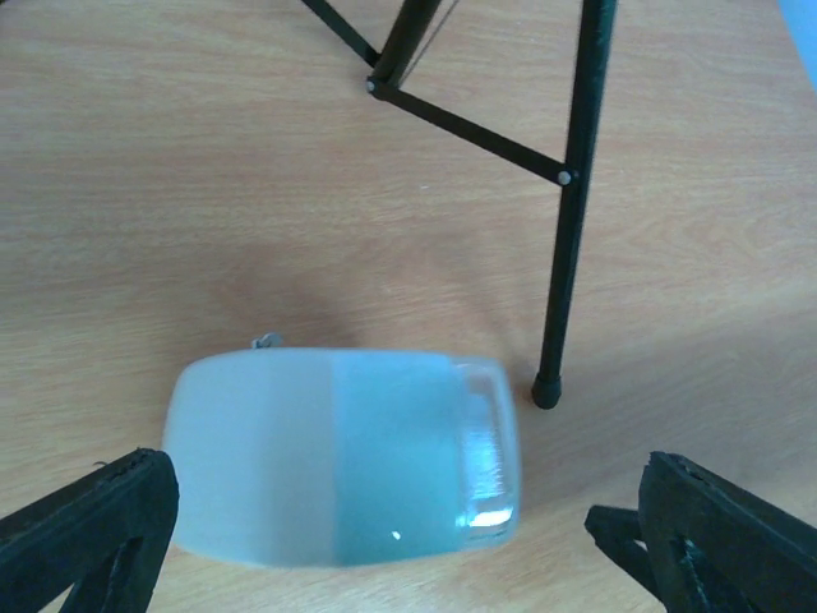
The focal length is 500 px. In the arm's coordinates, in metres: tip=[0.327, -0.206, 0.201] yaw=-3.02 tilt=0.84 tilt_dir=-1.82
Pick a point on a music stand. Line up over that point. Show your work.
Music stand: at (571, 173)
Where the gripper would land: (407, 479)
Error right in the image ≈ 0.103 m
Error up in the image ≈ 0.129 m
Image right, in the arm's axes = (cos(yaw), sin(yaw)) = (cos(-3.02), sin(-3.02)) = (-0.993, -0.121)
Image up, in the arm's axes = (-sin(yaw), cos(yaw)) = (0.121, -0.993)
Move = error right × image right + error up × image up = 0.103 × (-0.993, -0.121) + 0.129 × (0.121, -0.993) = (-0.087, -0.141) m
Goal = tip + move = (0.327, -0.206) + (-0.087, -0.141) = (0.240, -0.347) m
Length of the move = √((-0.087)² + (-0.141)²) = 0.166 m
Already lined up (within 0.02 m)? 0.166 ≥ 0.02, so no
